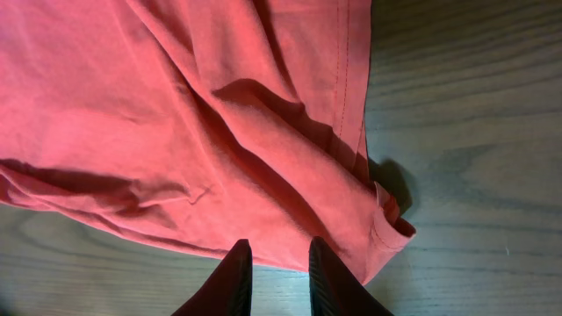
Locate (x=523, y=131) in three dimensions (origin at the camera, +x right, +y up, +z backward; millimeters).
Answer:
(137, 14, -158)

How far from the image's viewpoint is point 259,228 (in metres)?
0.216

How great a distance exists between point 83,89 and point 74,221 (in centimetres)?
14.6

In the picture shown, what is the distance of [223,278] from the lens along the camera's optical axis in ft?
0.217

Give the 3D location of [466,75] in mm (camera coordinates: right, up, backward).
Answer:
(103, 45, -155)

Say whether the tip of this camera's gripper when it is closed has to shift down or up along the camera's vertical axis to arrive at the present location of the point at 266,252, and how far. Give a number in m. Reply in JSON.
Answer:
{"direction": "down", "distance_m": 0.041}

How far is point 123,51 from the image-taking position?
7.90 inches

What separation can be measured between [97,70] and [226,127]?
110 mm

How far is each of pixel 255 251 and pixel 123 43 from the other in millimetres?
183

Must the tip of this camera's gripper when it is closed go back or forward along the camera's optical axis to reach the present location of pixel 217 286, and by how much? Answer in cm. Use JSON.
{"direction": "back", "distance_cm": 3.2}

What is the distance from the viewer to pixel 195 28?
175 millimetres

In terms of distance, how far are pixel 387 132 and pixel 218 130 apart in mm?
113

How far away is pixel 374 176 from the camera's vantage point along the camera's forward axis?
0.622 feet

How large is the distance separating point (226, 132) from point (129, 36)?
93 mm

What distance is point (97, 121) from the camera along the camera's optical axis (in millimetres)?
229

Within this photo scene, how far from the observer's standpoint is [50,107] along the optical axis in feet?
0.775

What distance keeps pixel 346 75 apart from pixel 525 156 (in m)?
0.113

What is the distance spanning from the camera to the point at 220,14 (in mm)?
170

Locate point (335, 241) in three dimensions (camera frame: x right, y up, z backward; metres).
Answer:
(0.040, -0.060, -0.202)

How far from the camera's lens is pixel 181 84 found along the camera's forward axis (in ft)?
0.644

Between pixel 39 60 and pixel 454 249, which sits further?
pixel 39 60

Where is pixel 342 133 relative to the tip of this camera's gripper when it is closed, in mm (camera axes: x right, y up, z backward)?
(42, 49, -88)

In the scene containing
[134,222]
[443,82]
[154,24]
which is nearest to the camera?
[443,82]

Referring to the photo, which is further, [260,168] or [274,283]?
[274,283]

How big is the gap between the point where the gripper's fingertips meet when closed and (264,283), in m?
0.174

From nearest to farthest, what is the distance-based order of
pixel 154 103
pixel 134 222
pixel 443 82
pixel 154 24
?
1. pixel 443 82
2. pixel 154 24
3. pixel 154 103
4. pixel 134 222
